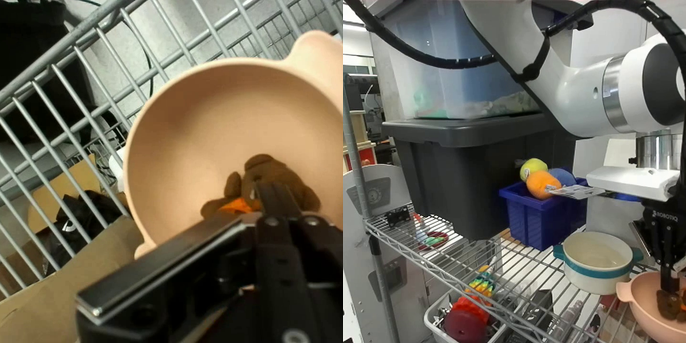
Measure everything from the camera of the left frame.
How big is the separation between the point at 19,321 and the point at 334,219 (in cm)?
15.0

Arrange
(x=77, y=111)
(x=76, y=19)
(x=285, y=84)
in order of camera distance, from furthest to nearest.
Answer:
(x=76, y=19) → (x=77, y=111) → (x=285, y=84)

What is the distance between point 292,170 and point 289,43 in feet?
2.179

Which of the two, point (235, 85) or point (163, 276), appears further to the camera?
point (235, 85)

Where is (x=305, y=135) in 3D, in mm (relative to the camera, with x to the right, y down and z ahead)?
(69, -19, 173)

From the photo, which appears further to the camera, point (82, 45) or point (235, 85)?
point (82, 45)

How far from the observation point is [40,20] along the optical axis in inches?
30.98

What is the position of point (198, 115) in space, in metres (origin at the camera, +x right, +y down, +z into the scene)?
(0.015, -0.031, 0.190)

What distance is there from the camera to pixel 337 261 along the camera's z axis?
9.2cm

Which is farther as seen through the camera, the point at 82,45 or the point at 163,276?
the point at 82,45

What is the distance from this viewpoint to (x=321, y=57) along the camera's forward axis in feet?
0.504

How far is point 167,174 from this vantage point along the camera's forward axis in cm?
20.2

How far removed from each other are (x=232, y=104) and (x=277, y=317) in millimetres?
130

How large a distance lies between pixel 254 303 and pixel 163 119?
0.386ft

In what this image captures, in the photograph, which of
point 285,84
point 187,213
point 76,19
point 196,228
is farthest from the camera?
point 76,19

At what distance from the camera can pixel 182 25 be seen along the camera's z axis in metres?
0.897

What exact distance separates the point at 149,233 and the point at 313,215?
8.9 centimetres

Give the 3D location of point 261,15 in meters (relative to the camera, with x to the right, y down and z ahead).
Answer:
(0.219, -0.379, 0.828)

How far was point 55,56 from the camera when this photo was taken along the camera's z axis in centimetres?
23.7

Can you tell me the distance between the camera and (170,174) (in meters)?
0.202

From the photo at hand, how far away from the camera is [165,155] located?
0.199 m

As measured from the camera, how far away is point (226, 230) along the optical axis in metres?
0.118
